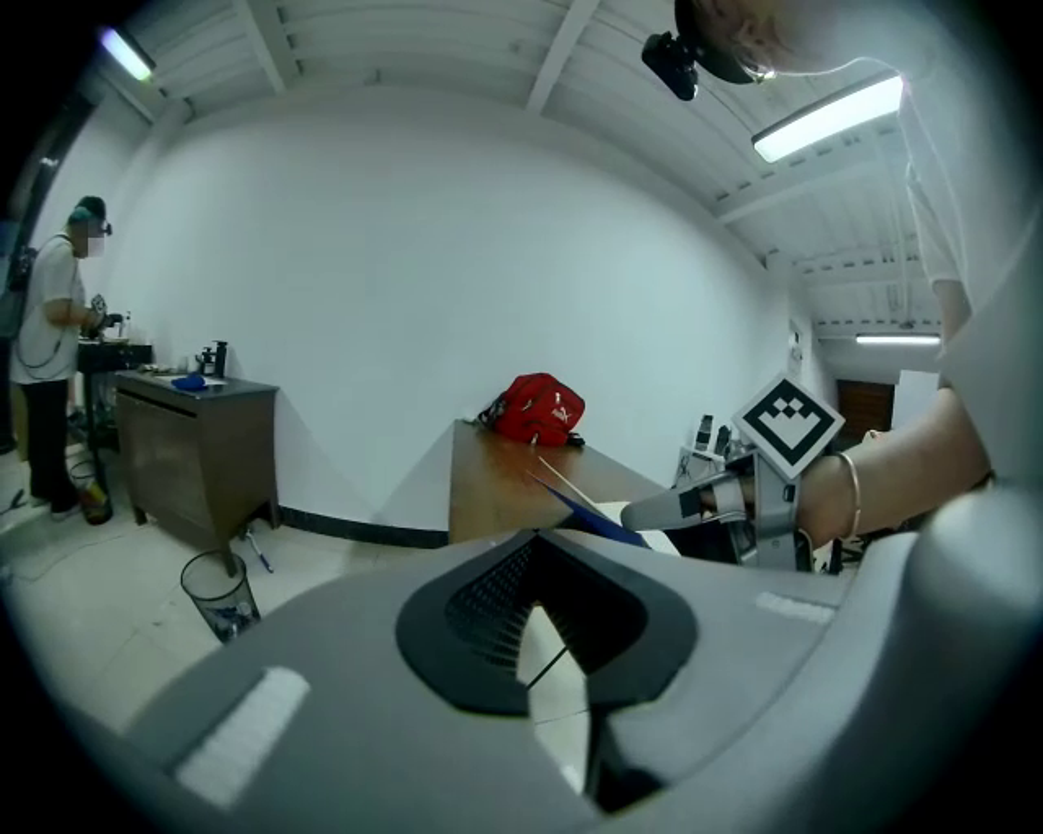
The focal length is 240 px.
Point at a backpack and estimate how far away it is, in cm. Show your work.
Pixel: (538, 412)
Endpoints: (486, 409), (584, 409)
Size in the image = 584 - 486 = 98 px
Actual size ≈ 42.1 cm
Distance = focal length × actual size / size in the image = 240 × 42.1 / 98 = 103.1 cm
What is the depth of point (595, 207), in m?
1.121
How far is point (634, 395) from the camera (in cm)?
135.4
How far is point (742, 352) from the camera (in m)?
1.633
